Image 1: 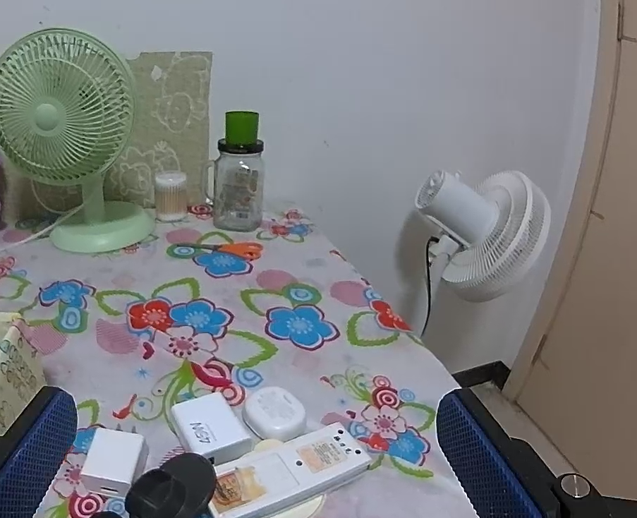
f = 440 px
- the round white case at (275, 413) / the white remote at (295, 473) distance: 7 cm
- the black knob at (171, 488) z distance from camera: 23 cm
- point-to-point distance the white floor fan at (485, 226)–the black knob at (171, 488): 75 cm
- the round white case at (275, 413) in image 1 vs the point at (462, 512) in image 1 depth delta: 6 cm
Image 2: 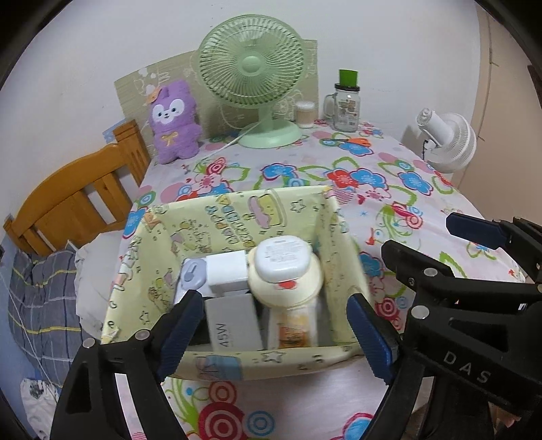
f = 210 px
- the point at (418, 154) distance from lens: 82 cm
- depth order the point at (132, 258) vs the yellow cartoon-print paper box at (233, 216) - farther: The yellow cartoon-print paper box at (233, 216)
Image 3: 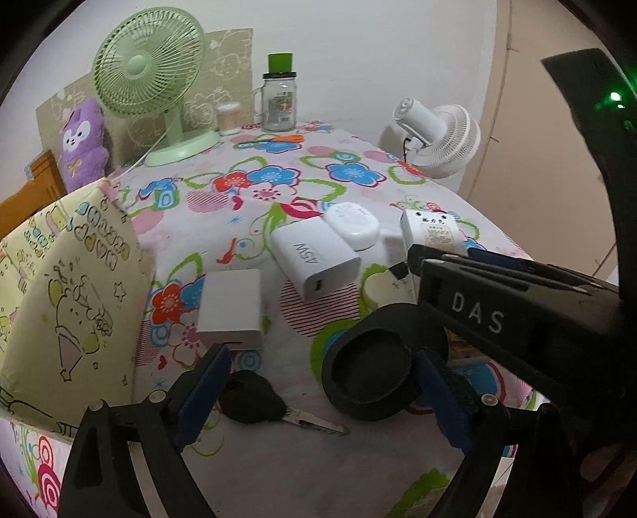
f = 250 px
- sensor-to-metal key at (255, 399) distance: 12 cm
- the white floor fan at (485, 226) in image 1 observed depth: 82 cm
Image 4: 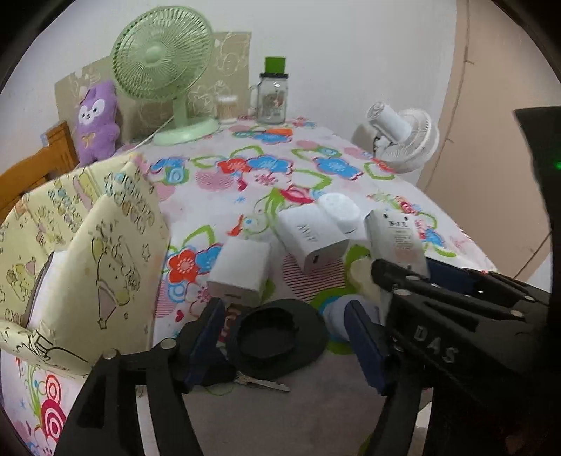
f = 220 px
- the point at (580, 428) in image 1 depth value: 114 cm
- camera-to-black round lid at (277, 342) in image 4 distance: 13 cm
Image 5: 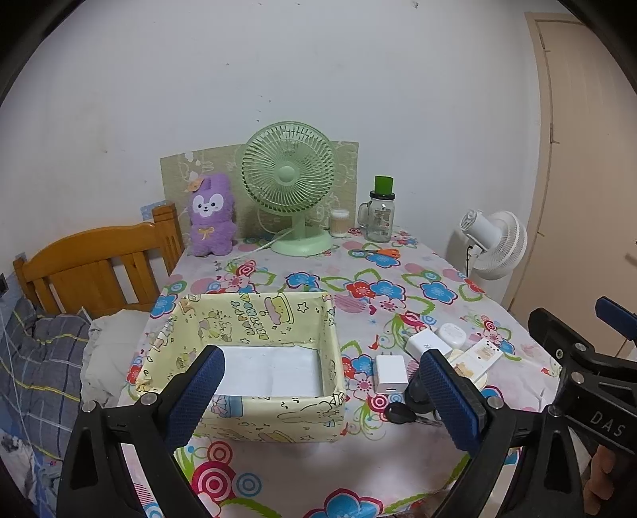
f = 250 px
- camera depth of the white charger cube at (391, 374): 28 cm
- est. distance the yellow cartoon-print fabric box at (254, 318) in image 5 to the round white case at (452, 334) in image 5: 29 cm
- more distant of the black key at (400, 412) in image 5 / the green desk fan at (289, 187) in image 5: The green desk fan
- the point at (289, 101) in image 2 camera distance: 54 cm
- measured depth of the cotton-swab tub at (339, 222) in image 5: 70 cm
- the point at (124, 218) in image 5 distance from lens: 57 cm
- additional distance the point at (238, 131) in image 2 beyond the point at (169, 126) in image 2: 14 cm
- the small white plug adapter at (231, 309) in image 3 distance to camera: 13 cm
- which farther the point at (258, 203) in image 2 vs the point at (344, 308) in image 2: The point at (258, 203) in image 2
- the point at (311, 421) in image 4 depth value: 10 cm
